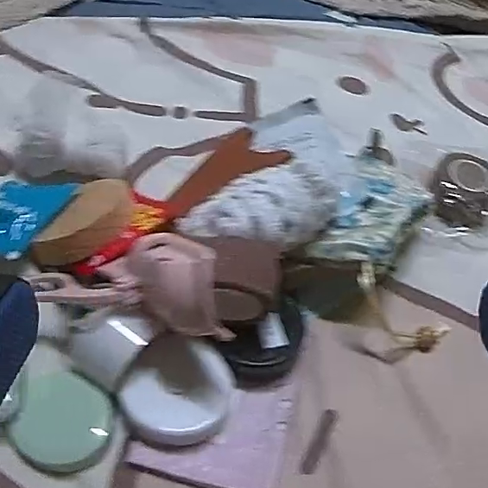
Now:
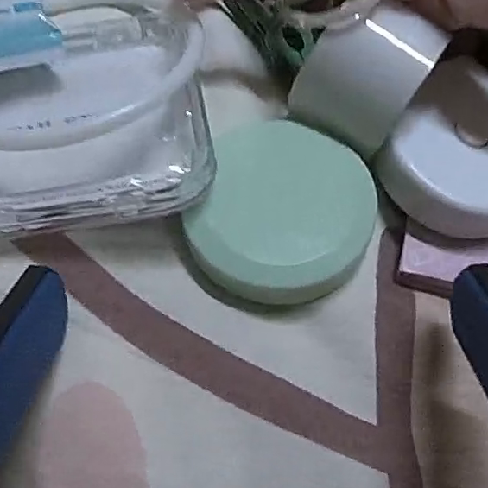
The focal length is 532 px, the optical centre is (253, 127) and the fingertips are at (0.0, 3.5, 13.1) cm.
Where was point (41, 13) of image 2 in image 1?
out of view
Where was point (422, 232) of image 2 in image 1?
[144, 439]
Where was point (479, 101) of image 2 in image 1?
[188, 363]
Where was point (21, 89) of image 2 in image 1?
out of view
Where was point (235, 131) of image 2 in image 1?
[41, 377]
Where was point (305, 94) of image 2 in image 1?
[75, 360]
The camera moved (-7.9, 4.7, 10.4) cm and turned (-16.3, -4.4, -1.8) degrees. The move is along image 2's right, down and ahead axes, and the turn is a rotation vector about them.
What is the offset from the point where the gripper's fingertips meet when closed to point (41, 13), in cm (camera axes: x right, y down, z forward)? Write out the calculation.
Same point in image 1: out of view, so can't triangulate
Depth ≈ 14.5 cm
Right of the camera ≈ -6.2 cm
Down from the camera ≈ -3.4 cm
From the fingertips = (right, down, depth) - fingertips = (-6.2, -3.4, 14.5) - (0.0, 3.5, 13.1) = (-6.2, -6.9, 1.4) cm
Between the fingers? no
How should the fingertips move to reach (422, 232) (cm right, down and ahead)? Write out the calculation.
Same point in image 1: (144, 439)
Lens distortion: too large to triangulate
Depth ≈ 13.3 cm
Right of the camera ≈ 4.4 cm
Down from the camera ≈ 2.7 cm
From the fingertips = (right, down, depth) - fingertips = (4.4, 2.7, 13.3) - (0.0, 3.5, 13.1) = (4.4, -0.8, 0.2) cm
Between the fingers? maybe
